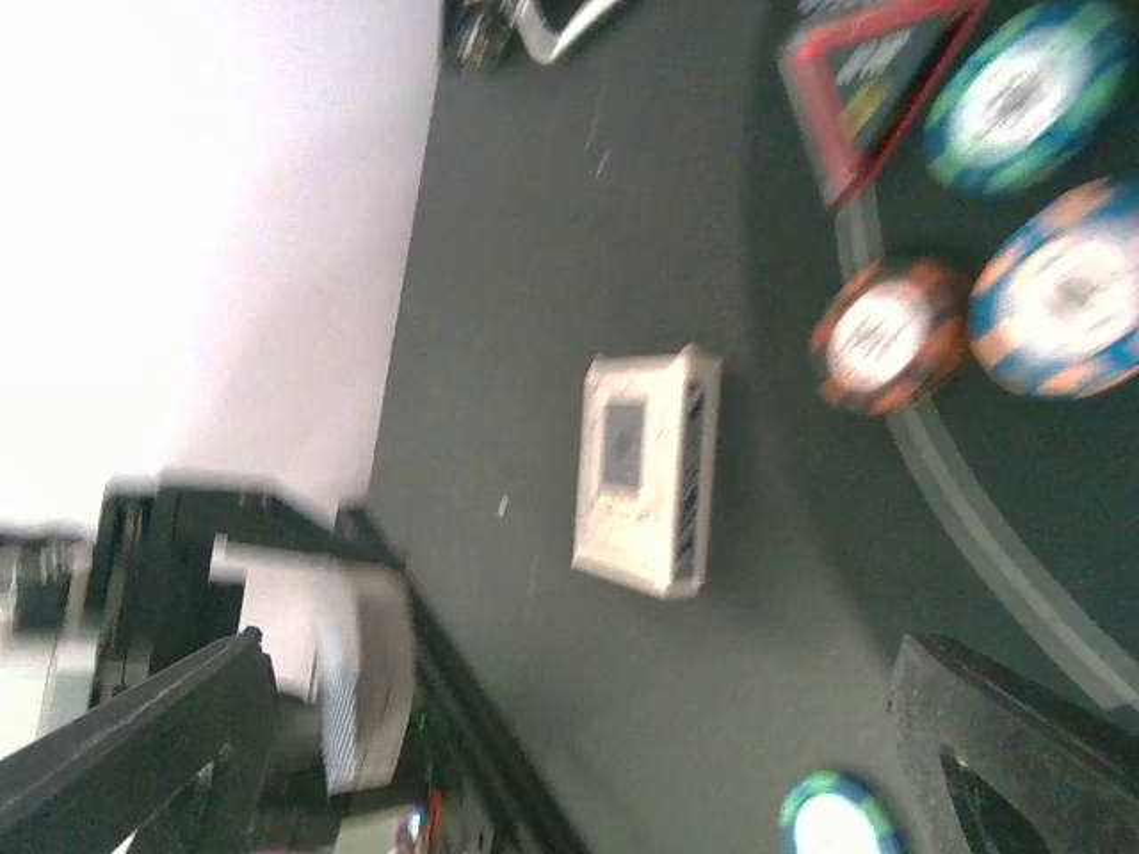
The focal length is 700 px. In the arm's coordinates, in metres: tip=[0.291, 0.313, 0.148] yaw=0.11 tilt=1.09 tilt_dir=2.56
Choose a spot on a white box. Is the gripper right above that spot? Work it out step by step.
White box: pixel (645, 467)
Spot straight below the gripper: (1045, 609)
Offset right in the image ≈ -0.134 m
Offset up in the image ≈ 0.045 m
Image right, in the arm's axes = (cos(yaw), sin(yaw)) = (cos(0.11), sin(0.11)) = (0.994, 0.110)
Image up, in the arm's axes = (-sin(yaw), cos(yaw)) = (-0.110, 0.994)
Move = offset right × image right + offset up × image up = -0.134 × (0.994, 0.110) + 0.045 × (-0.110, 0.994) = (-0.138, 0.030) m
New position = tip + move = (0.291, 0.313) + (-0.138, 0.030) = (0.153, 0.343) m
Distance to move = √((-0.138)² + 0.030²) = 0.141 m
Lined up (within 0.02 m)? 0.141 ≥ 0.02, so no
